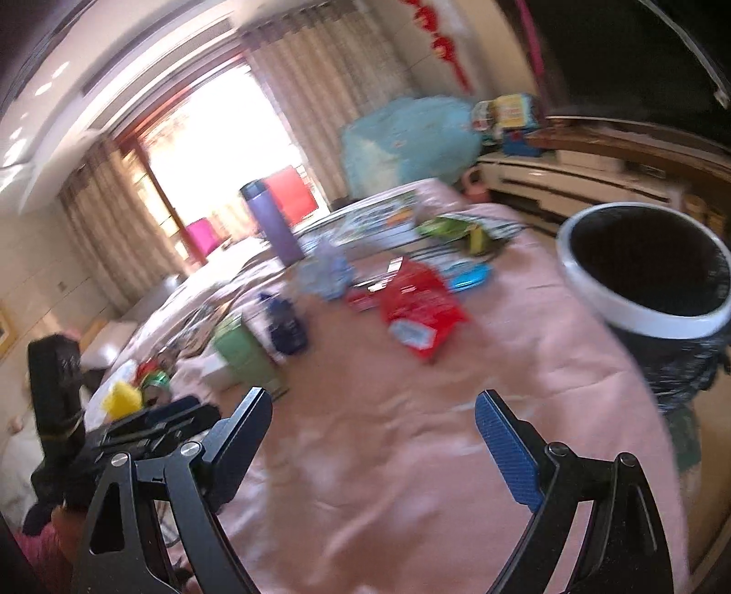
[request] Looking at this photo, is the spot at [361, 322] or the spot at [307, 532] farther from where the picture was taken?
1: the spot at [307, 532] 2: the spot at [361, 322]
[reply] 2: the spot at [361, 322]
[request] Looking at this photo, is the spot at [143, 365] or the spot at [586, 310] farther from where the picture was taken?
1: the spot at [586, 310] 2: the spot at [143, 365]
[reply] 2: the spot at [143, 365]
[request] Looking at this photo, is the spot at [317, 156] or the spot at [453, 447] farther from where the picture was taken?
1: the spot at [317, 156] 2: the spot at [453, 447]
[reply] 1: the spot at [317, 156]
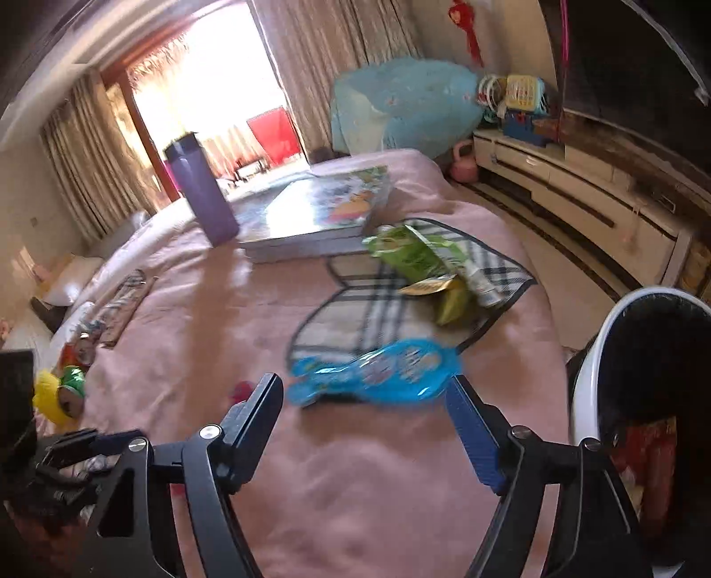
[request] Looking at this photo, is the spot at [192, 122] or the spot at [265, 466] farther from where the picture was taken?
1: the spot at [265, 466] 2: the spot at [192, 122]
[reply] 2: the spot at [192, 122]
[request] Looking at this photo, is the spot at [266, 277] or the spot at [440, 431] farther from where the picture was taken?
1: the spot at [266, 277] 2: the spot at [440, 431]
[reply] 1: the spot at [266, 277]
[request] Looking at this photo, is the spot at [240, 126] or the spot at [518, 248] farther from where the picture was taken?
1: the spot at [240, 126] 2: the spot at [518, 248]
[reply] 1: the spot at [240, 126]
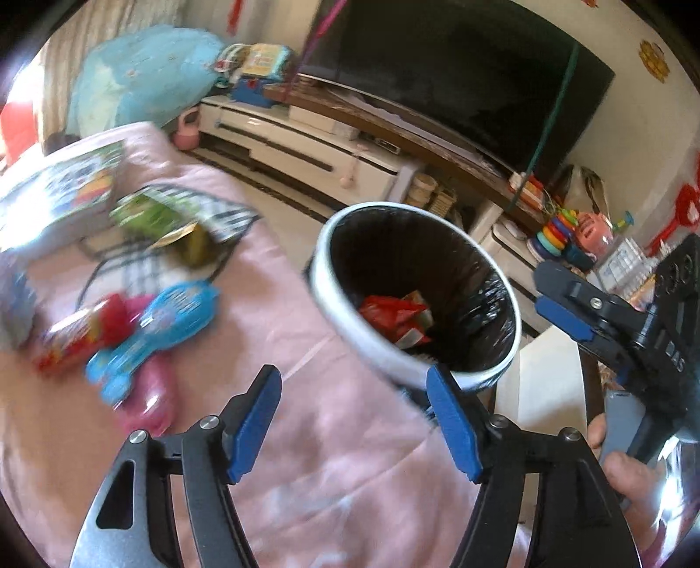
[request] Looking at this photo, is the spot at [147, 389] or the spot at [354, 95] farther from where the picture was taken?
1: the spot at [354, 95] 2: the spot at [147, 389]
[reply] 1: the spot at [354, 95]
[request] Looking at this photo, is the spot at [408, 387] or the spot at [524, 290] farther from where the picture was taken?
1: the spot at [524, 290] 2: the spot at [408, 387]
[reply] 1: the spot at [524, 290]
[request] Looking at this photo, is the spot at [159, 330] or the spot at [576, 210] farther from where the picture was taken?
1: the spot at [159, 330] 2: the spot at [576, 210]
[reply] 2: the spot at [576, 210]
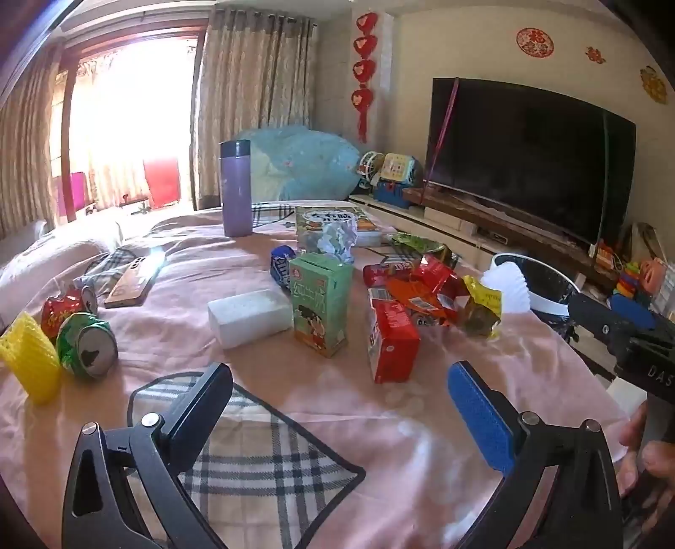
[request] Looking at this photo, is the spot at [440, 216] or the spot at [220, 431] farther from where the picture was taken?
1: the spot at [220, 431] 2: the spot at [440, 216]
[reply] 2: the spot at [440, 216]
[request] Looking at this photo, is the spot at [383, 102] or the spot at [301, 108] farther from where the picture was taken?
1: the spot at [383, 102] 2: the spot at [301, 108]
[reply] 2: the spot at [301, 108]
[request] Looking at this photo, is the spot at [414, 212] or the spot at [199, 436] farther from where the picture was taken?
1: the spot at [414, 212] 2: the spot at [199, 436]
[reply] 1: the spot at [414, 212]
